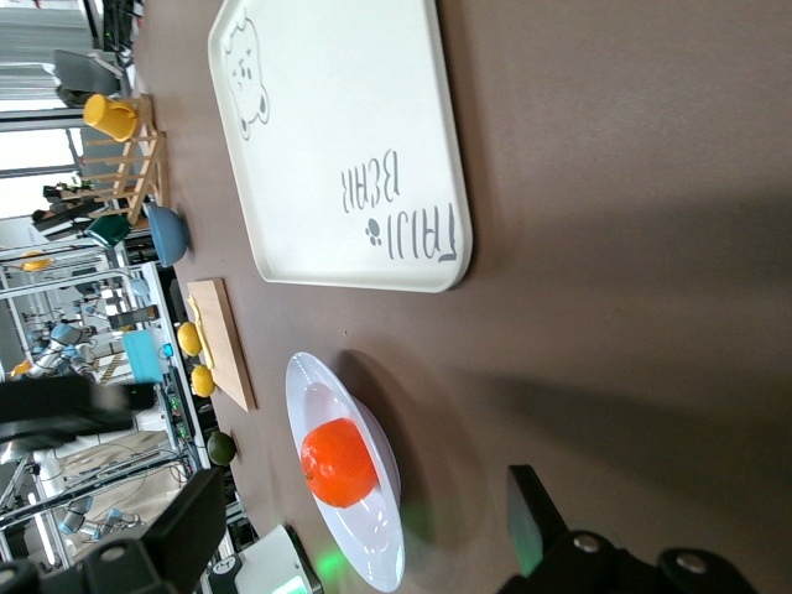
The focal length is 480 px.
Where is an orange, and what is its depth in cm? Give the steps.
Location: (339, 470)
Edge pixels: (320, 426), (353, 504)
Apparent size = sqrt((353 - 320)^2 + (504 - 426)^2) = 85 px
Real size ≈ 7.0 cm
Depth = focal length * real size / apparent size = 480 * 7.0 / 85 = 39.5 cm
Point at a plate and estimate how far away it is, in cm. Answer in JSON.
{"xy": [366, 531], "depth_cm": 44.2}
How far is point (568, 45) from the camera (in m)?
0.18
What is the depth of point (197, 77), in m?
0.64
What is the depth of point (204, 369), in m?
1.17
